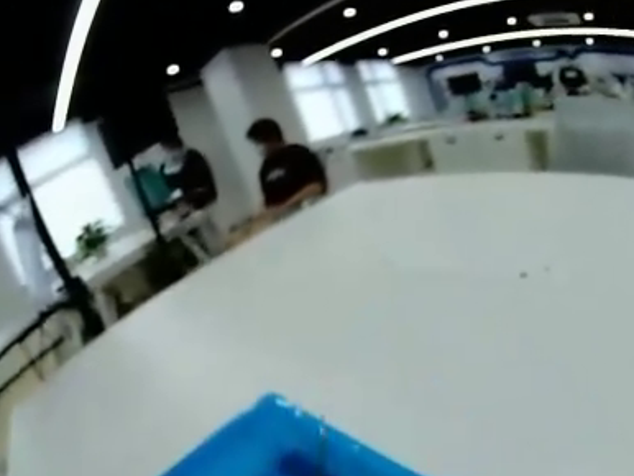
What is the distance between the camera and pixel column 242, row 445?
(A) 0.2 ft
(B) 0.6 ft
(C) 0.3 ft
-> B
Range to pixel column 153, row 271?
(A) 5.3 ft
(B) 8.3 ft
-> B
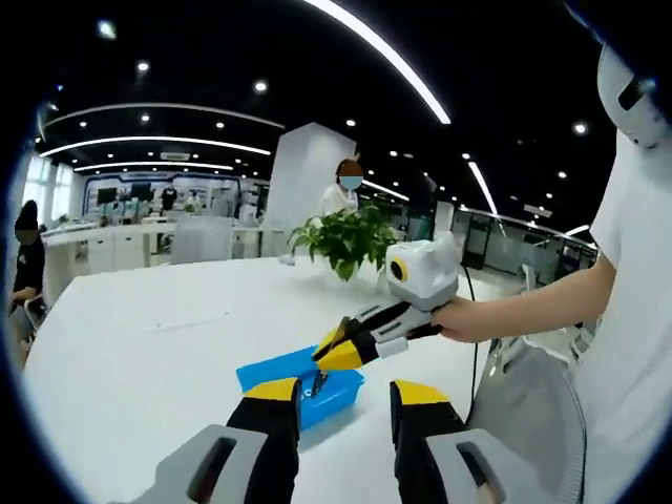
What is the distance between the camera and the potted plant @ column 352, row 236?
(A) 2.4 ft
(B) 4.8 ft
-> A
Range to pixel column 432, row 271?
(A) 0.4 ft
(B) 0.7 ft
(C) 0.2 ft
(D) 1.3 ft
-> B
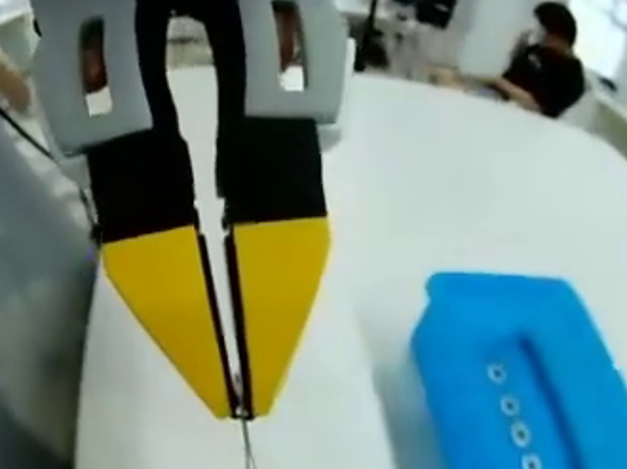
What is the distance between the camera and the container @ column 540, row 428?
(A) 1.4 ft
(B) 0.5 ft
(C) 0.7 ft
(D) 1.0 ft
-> C
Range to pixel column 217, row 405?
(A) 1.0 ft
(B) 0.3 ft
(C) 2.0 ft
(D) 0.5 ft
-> B
